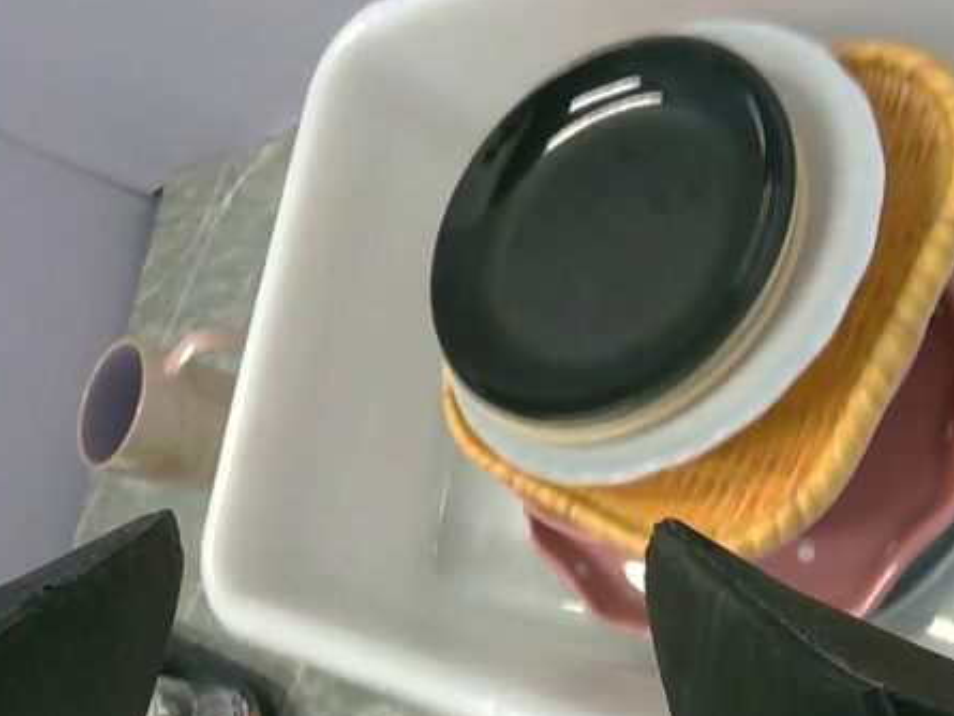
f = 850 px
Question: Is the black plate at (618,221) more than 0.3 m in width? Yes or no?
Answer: No.

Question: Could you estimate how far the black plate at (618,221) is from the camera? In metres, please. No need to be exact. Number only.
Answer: 0.31

